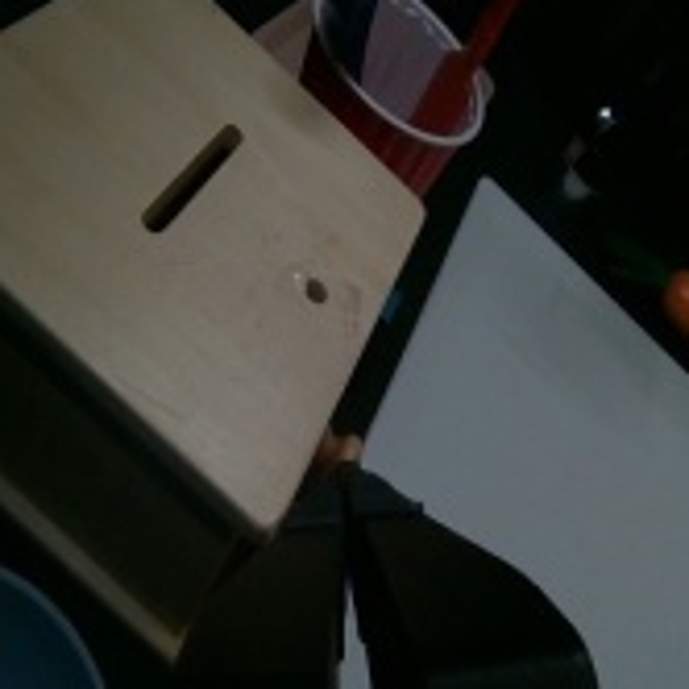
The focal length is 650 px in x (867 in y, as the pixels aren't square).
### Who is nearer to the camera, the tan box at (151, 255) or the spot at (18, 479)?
tan box at (151, 255)

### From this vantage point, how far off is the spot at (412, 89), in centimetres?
38.4

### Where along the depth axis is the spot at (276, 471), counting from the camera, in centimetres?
18.3

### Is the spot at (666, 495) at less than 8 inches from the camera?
no

